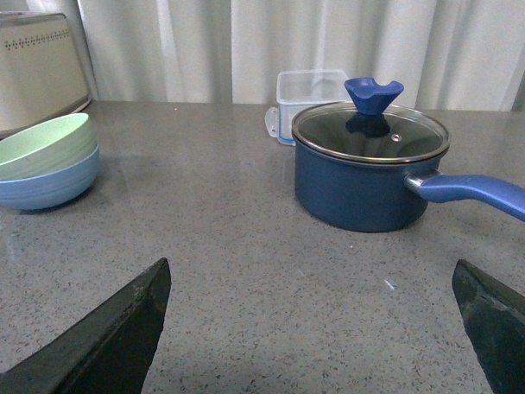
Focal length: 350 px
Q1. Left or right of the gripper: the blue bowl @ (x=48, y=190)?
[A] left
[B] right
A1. A

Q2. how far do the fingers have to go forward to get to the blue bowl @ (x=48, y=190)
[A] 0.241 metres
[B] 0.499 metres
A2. A

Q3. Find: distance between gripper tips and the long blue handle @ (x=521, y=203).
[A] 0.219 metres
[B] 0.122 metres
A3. A

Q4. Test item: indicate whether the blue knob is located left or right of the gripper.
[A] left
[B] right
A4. B

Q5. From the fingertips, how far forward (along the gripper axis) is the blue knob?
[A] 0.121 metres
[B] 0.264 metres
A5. B

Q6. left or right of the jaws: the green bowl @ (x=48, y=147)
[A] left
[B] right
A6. A

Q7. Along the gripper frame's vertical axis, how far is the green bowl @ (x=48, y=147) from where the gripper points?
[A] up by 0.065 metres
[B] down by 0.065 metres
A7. B

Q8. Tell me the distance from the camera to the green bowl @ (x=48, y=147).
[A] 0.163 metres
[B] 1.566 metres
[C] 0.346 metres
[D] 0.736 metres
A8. C

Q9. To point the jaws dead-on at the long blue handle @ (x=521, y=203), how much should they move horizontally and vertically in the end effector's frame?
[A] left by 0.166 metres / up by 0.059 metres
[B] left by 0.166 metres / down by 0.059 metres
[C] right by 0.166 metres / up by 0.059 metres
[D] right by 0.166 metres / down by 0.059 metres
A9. D

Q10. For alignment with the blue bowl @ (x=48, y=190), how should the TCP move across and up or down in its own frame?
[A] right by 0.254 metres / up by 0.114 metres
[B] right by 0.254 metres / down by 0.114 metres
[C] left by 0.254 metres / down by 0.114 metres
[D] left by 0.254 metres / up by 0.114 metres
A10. C

